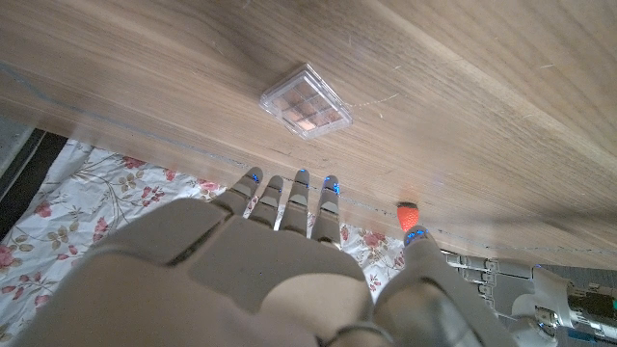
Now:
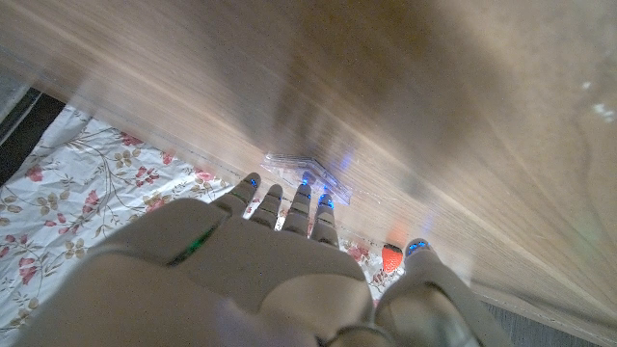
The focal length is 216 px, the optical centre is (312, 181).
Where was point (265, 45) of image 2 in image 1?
out of view
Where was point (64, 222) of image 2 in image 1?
[76, 253]
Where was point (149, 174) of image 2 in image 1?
[155, 193]
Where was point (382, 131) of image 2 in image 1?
out of view
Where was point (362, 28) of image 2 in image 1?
out of view
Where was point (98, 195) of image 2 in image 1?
[107, 221]
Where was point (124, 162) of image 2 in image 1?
[129, 185]
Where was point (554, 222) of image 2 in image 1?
[558, 23]
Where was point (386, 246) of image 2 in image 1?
[400, 205]
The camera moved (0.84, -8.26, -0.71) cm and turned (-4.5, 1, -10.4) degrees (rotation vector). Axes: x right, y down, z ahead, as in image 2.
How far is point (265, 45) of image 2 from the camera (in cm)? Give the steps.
Match in image 1: out of view, so can't triangulate
Estimated depth ≈ 8.9 cm
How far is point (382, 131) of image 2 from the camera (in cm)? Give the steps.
Match in image 1: out of view, so can't triangulate
Estimated depth ≈ 10.9 cm
